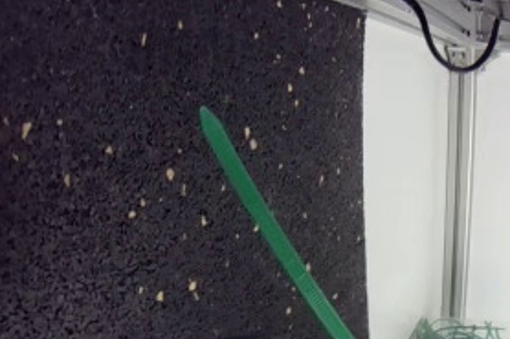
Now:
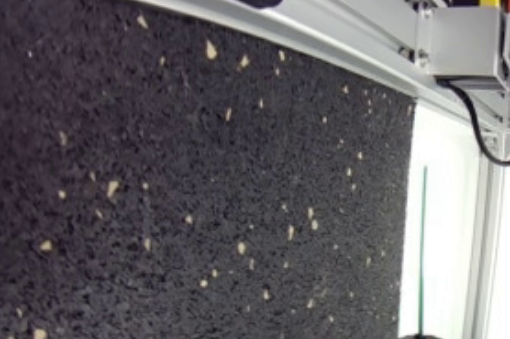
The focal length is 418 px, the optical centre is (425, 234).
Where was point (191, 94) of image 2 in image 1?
[102, 24]
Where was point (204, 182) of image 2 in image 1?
[122, 110]
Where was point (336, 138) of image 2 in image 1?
[271, 53]
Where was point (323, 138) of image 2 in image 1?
[256, 54]
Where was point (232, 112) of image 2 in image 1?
[147, 37]
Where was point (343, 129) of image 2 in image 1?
[280, 44]
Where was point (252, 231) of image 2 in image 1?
[180, 156]
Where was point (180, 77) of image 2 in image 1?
[89, 10]
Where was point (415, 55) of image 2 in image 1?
out of view
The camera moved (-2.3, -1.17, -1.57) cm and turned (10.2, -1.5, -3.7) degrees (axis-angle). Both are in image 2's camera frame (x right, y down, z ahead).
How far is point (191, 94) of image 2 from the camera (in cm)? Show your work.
Match in image 1: (102, 24)
Lens distortion: too large to triangulate
Depth by eye ≈ 14.1 cm
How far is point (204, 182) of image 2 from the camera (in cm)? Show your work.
Match in image 1: (122, 110)
Lens distortion: too large to triangulate
Depth by eye ≈ 15.7 cm
